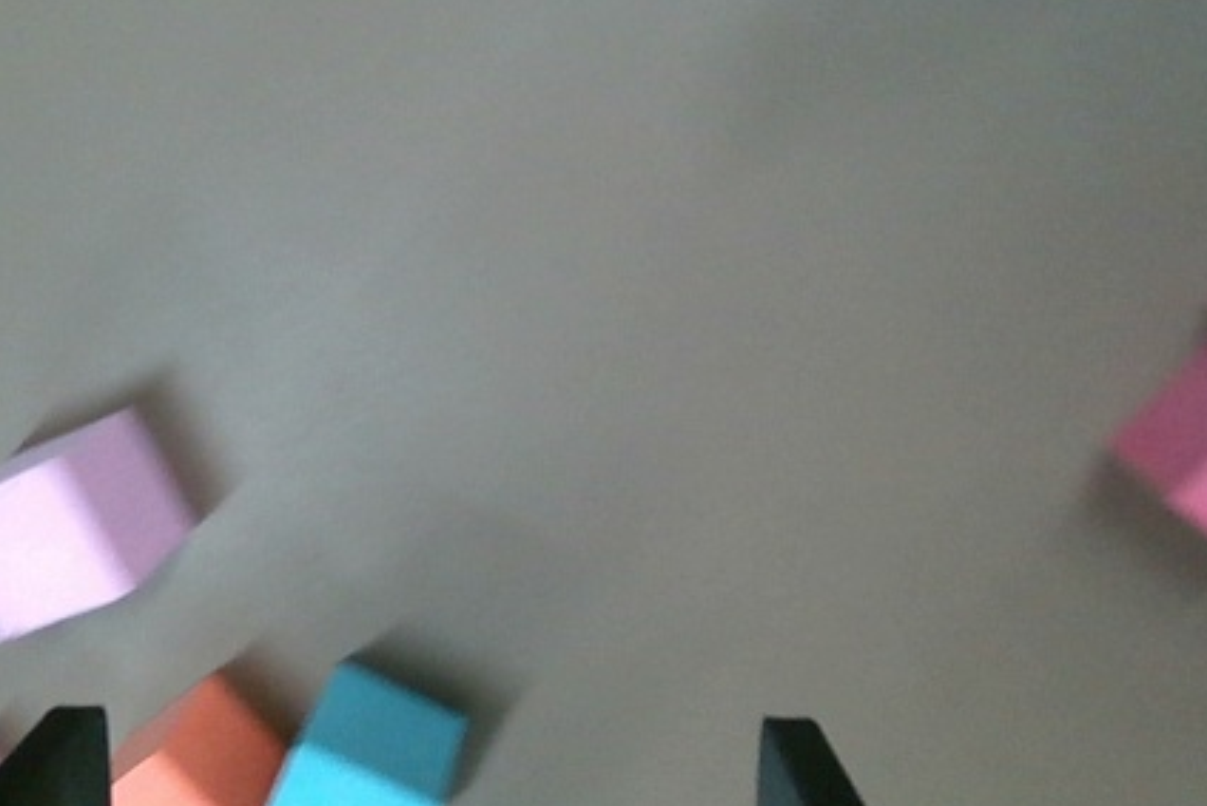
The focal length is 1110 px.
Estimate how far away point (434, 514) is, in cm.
46.0
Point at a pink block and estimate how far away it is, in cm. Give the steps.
Pixel: (64, 528)
Edges: (21, 457), (102, 604)
Apparent size = √((102 - 21)² + (604 - 457)²) = 168 px
True size ≈ 6.4 cm
Distance = focal length · true size / apparent size = 1110 · 6.4 / 168 = 42.3 cm
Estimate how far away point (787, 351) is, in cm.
42.1
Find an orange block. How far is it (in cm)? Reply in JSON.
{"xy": [197, 773], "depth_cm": 46.8}
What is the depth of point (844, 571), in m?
0.44
